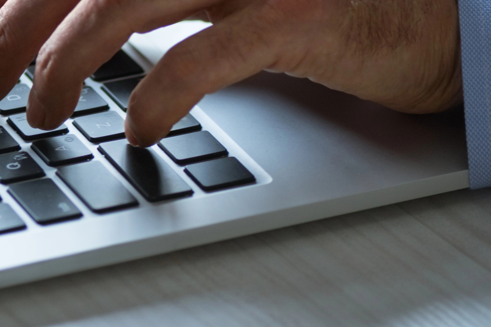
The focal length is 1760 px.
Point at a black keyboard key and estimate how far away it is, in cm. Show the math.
Pixel: (146, 171)
Edge pixels: (102, 143), (185, 195)
Size in pixels = √((185 - 102)² + (195 - 143)²) = 98 px
True size ≈ 3.2 cm
Distance from the camera = focal length · true size / size in pixels = 1760 · 3.2 / 98 = 57.5 cm
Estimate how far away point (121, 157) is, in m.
0.576
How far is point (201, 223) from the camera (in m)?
0.550
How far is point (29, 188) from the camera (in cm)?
55.8
